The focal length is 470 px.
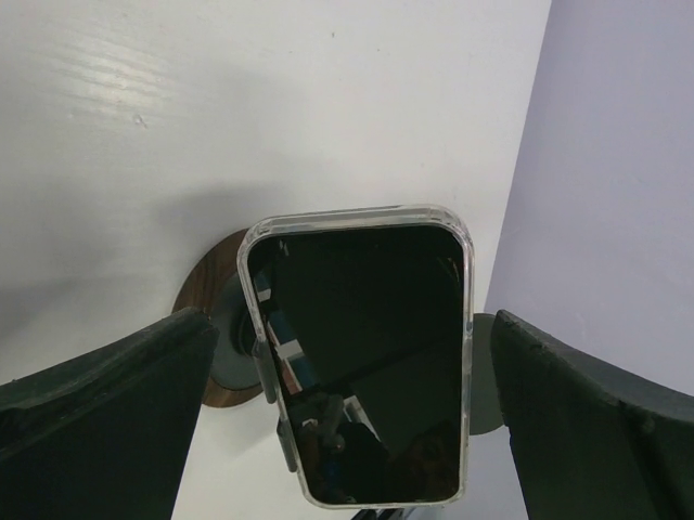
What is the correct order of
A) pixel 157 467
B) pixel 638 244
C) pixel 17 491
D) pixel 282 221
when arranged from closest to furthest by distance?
1. pixel 17 491
2. pixel 157 467
3. pixel 282 221
4. pixel 638 244

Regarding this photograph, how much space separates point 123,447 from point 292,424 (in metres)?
0.101

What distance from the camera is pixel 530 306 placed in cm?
62.2

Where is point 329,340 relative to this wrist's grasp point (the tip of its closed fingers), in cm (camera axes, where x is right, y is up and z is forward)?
(-0.7, -1.1, 1.8)

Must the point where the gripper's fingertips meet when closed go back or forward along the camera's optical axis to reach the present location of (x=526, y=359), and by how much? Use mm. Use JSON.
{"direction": "back", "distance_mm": 36}

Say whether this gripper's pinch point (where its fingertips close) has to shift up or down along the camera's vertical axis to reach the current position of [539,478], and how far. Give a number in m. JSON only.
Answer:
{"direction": "down", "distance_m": 0.031}

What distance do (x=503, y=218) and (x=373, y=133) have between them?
1.261ft

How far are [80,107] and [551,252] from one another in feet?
1.871

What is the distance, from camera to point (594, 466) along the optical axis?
0.078m

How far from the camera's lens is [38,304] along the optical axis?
159 millimetres

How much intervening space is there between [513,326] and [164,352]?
9.0cm

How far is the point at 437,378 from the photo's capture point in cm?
17.3

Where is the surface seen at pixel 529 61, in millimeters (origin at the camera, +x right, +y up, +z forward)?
(206, 224, 521)

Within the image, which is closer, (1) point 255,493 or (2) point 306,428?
(2) point 306,428

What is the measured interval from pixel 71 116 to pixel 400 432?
0.164m

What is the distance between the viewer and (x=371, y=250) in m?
0.148

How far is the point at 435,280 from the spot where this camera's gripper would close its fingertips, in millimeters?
30

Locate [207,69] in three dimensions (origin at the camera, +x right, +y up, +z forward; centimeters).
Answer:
(-5.6, 7.6, 19.0)

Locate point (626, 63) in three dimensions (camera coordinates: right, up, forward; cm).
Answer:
(32.8, 23.1, 53.7)

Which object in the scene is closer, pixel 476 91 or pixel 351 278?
pixel 351 278

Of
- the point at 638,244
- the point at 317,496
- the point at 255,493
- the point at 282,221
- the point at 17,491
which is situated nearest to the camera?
the point at 17,491

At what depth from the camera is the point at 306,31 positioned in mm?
229

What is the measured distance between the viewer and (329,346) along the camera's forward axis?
169 millimetres

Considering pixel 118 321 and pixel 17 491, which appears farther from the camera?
pixel 118 321

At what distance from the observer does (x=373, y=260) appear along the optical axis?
0.491 ft

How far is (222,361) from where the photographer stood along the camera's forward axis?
0.734 feet

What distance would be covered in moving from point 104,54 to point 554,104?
562 millimetres
